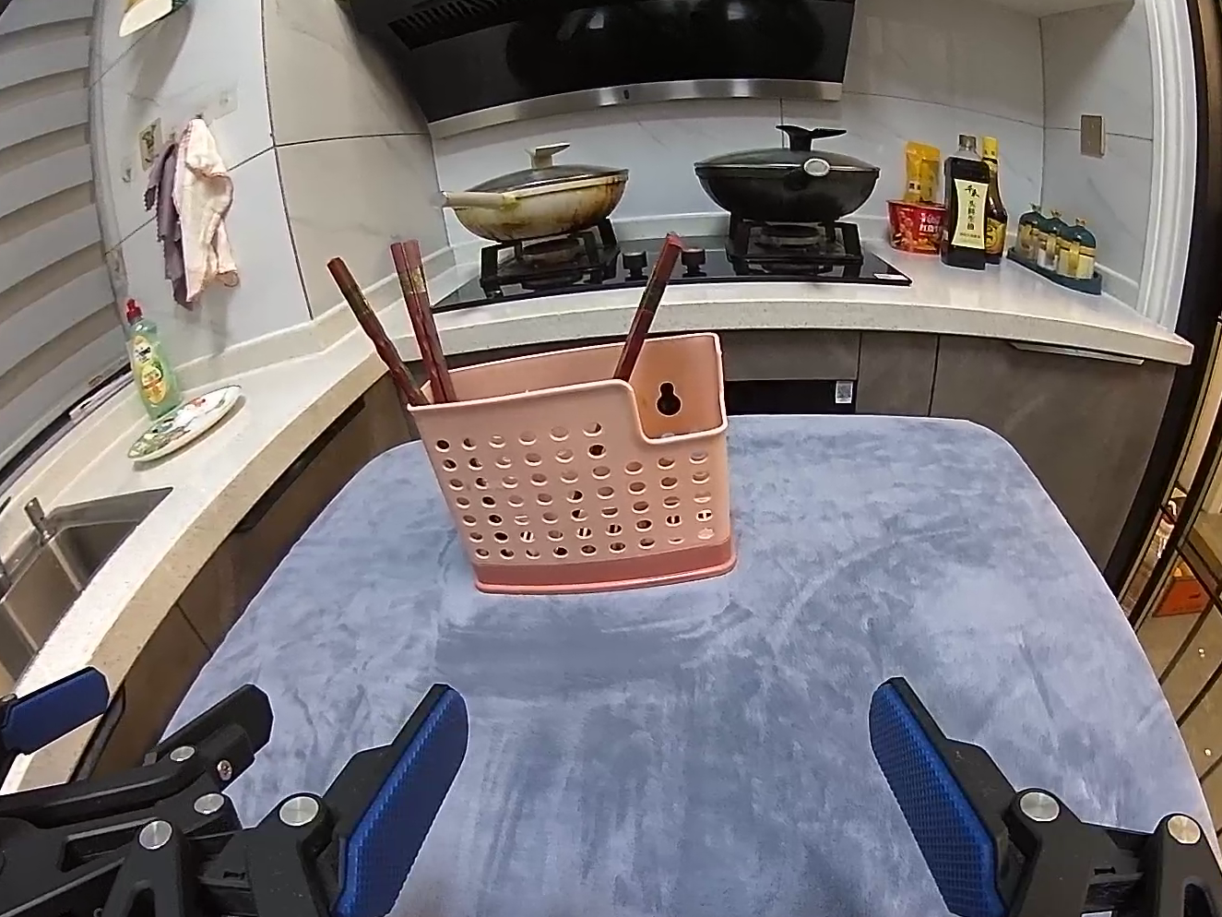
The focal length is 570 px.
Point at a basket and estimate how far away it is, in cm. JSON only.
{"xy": [576, 480], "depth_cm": 33.2}
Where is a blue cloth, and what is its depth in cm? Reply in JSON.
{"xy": [669, 900], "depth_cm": 21.7}
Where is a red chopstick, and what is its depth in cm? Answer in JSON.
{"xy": [669, 255], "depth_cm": 25.7}
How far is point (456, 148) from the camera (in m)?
1.026
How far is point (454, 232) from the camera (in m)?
1.163
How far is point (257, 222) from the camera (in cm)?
61.0
